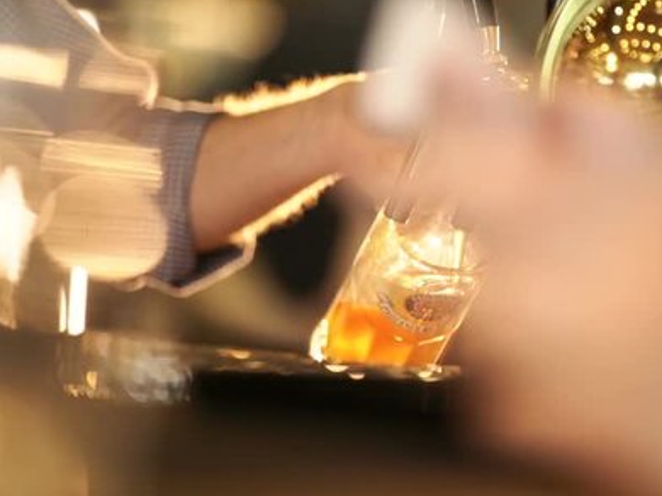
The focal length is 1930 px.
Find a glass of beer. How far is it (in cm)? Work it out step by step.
Location: (401, 294)
Endpoints: (338, 366), (460, 228)
Size in the image = sqrt((460 - 338)^2 + (366 - 228)^2) = 184 px
Real size: about 14.0 cm
Depth = focal length * real size / size in the image = 1930 * 14.0 / 184 = 146.8 cm
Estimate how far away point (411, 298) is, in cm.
146.9
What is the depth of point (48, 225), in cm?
183.5
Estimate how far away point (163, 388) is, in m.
0.98
